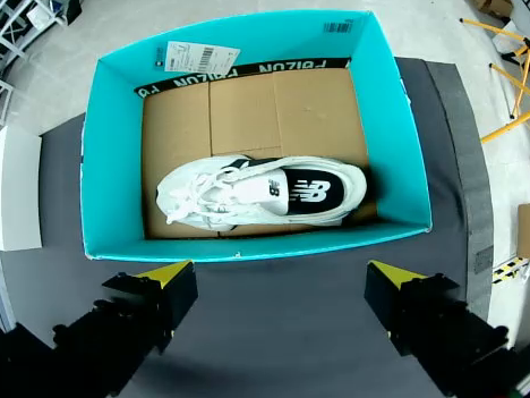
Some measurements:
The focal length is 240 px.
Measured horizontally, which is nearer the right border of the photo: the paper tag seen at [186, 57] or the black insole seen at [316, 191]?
the black insole
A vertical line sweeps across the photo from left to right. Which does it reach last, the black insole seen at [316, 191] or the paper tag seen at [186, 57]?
the black insole
